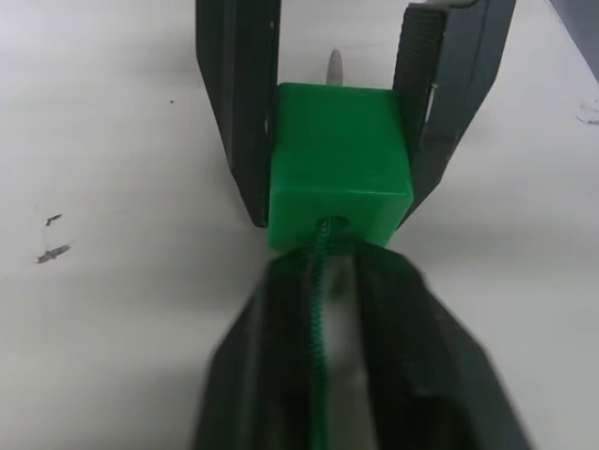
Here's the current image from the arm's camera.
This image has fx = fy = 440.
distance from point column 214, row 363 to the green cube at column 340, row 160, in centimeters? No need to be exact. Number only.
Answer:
4
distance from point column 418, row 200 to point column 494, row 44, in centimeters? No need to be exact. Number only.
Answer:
3
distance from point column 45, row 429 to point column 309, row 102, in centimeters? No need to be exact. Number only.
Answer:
9
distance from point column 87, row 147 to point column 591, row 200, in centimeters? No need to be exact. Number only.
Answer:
14
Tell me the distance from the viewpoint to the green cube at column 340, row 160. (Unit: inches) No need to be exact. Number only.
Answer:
3
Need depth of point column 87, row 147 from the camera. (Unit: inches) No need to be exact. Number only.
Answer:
5
